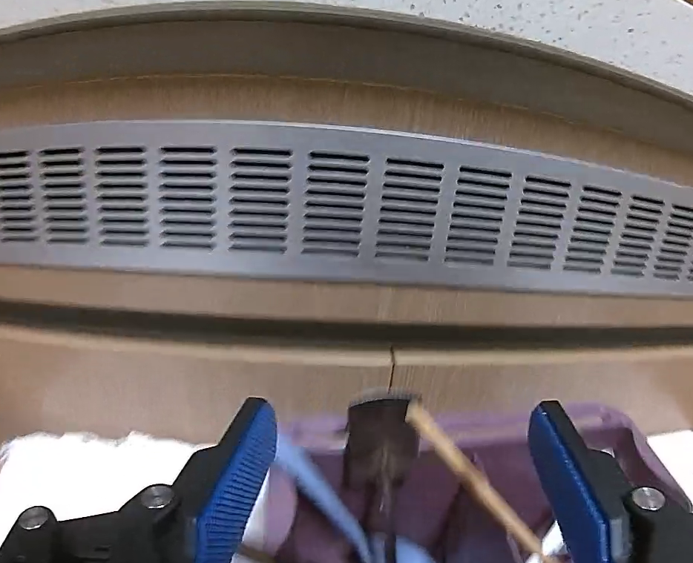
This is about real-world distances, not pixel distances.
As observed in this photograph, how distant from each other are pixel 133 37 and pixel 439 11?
5.67 inches

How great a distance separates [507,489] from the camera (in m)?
0.208

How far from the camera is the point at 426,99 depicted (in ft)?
0.674

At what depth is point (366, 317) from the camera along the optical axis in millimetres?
254

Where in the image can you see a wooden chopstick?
(477,483)

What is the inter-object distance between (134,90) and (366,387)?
21.7cm

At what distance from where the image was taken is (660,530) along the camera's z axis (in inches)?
2.20

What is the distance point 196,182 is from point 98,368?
0.145 m

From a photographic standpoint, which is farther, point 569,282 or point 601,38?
point 569,282

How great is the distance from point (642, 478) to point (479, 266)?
0.484ft

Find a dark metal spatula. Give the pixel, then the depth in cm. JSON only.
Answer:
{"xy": [381, 449], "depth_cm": 18.5}

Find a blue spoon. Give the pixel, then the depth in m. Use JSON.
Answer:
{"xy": [325, 494], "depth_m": 0.184}

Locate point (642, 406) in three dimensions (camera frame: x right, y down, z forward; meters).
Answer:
(0.243, 0.106, 0.311)

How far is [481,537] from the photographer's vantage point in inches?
7.39

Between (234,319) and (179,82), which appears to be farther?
(234,319)

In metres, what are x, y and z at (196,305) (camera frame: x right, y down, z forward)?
(-0.084, 0.013, 0.245)

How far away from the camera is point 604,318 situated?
267 millimetres

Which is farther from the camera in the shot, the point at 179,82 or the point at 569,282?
the point at 569,282

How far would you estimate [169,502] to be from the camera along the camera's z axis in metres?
0.076

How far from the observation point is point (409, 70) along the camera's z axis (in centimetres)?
19.9
